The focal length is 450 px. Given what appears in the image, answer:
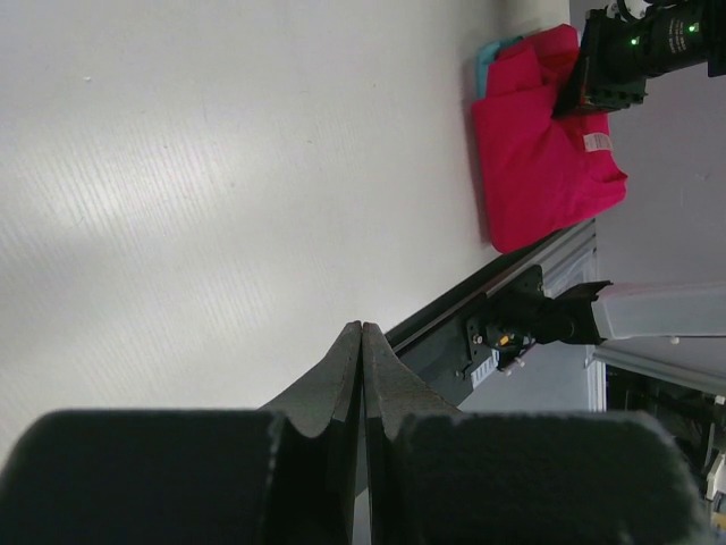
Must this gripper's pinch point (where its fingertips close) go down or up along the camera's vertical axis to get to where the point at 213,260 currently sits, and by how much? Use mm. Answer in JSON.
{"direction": "up", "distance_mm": 33}

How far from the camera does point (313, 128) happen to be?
1.332 feet

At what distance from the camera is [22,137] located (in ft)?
0.894

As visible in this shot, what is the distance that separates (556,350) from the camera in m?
0.794

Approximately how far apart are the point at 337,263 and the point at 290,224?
6.7 centimetres

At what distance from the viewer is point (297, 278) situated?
420 mm

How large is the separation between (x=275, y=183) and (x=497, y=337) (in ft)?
1.338

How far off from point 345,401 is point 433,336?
0.491 metres

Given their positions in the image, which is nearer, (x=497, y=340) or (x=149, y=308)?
(x=149, y=308)

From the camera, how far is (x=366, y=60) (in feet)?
1.420

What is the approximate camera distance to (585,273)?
0.840 meters

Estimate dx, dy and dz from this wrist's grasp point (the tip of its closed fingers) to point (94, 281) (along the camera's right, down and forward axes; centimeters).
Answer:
(-18.9, -1.6, 16.0)

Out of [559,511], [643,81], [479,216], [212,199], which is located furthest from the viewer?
[479,216]

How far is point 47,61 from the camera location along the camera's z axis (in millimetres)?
275

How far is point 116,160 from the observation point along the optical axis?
307mm

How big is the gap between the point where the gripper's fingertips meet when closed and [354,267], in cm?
31.6

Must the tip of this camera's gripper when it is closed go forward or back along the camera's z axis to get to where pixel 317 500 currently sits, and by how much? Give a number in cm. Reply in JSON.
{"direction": "back", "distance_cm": 9.5}

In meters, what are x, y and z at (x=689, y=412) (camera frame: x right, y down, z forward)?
(1.319, 0.543, 1.797)

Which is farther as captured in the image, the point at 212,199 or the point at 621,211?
the point at 621,211

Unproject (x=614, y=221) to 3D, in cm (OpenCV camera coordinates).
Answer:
(44.8, -10.4, 79.8)

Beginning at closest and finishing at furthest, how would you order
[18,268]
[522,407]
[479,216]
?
[18,268] < [479,216] < [522,407]

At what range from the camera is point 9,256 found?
27.7cm

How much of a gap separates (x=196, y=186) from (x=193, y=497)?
34.9 centimetres

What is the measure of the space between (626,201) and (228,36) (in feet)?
2.318

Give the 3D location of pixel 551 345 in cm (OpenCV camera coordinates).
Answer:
(32.7, 11.6, 78.1)

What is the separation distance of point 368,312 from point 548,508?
457 millimetres
